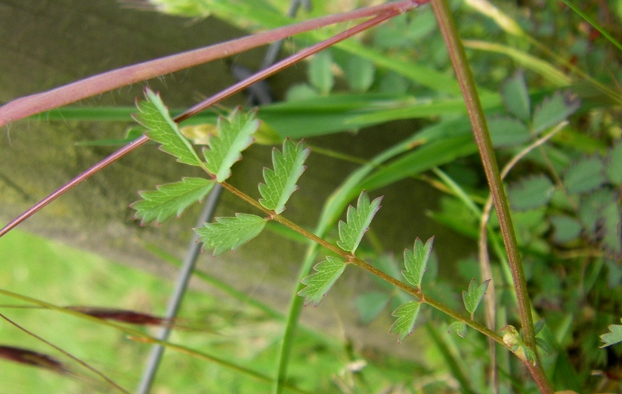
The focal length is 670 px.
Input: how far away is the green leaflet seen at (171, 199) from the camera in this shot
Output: About 11.9 cm from the camera.
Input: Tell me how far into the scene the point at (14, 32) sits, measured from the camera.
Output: I'd say 15.1 cm.
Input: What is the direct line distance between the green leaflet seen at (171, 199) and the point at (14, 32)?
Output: The distance is about 6.4 cm.
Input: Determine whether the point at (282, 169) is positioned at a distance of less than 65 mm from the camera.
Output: No.
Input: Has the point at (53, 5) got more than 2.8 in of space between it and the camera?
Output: Yes.
